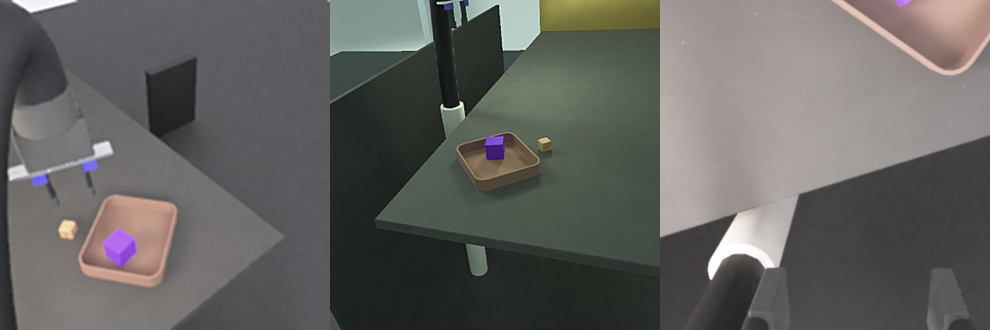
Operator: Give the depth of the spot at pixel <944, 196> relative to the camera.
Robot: Somewhere near 94.4 cm.
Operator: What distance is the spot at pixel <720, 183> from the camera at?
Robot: I'd say 48.3 cm.
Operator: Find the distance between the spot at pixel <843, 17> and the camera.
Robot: 41.1 cm or so.
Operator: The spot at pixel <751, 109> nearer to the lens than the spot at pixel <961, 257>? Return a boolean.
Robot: True
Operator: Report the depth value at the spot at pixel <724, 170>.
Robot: About 47.8 cm from the camera.
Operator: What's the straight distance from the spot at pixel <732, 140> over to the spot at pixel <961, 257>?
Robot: They're about 49.1 cm apart.
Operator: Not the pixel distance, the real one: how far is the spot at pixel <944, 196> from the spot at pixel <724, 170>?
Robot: About 64.4 cm, straight-line.
